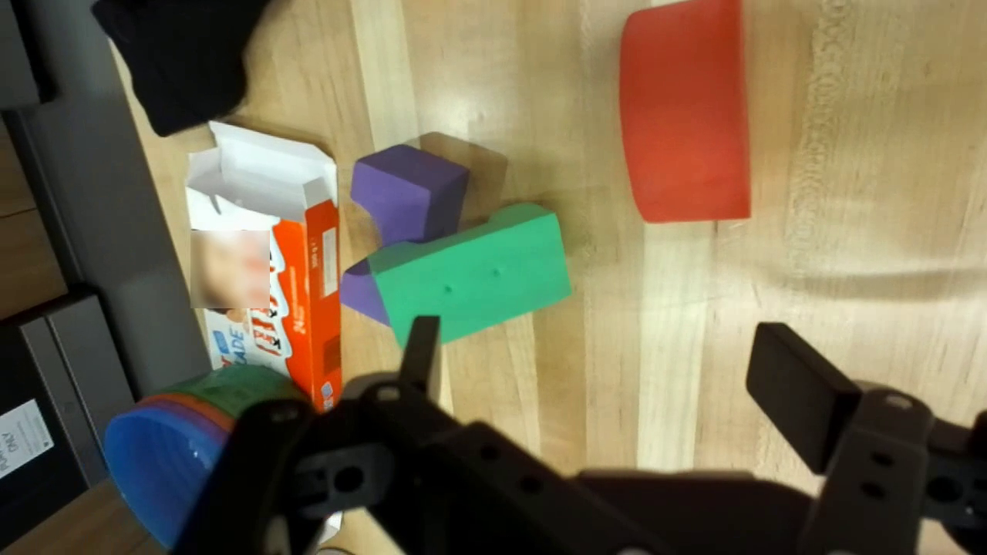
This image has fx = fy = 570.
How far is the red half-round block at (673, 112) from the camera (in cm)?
17.1
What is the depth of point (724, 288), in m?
0.23
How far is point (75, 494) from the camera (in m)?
2.26
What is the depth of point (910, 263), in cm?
20.3
